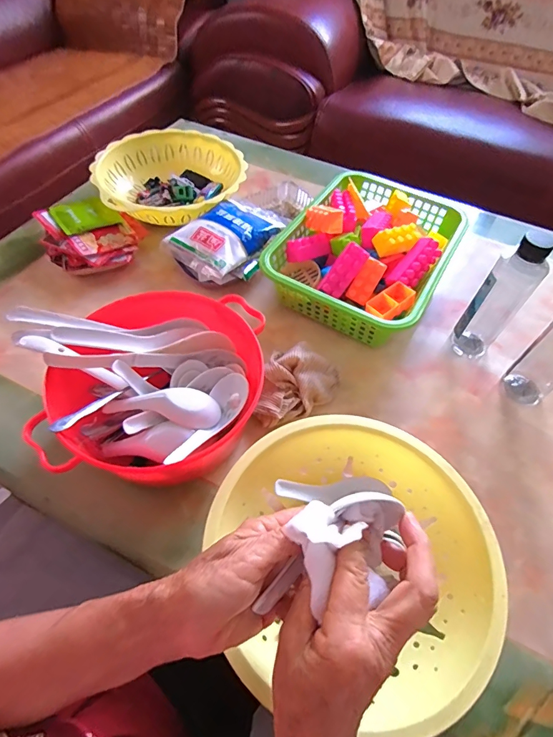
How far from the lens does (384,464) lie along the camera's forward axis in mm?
439

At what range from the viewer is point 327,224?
22.21 inches

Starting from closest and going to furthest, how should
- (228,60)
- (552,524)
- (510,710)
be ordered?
(510,710)
(552,524)
(228,60)

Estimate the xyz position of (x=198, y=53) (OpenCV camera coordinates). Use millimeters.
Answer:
(-239, -970, 1263)

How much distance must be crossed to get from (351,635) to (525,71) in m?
1.659

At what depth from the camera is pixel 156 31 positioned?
1.296 m

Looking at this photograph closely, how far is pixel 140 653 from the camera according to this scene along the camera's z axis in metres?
0.257

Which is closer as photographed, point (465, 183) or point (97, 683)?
point (97, 683)

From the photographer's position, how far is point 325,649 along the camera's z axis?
0.726 feet

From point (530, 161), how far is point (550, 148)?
0.063 metres

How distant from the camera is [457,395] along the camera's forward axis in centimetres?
52.8

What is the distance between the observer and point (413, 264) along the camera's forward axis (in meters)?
0.550

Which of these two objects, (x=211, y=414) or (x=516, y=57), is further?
(x=516, y=57)

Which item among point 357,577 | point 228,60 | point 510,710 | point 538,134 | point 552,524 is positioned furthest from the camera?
point 228,60

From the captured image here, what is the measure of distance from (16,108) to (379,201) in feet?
3.334

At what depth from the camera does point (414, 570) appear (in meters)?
0.241

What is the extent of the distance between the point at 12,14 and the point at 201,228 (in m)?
1.421

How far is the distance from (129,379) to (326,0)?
5.375 feet

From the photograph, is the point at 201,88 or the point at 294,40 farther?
the point at 201,88

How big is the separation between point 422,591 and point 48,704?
24.7 cm

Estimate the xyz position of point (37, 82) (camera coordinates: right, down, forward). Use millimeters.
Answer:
(-691, -828, 1186)

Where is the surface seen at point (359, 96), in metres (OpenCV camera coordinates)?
(0.248, -0.819, 1.232)

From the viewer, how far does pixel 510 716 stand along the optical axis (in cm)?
34.4
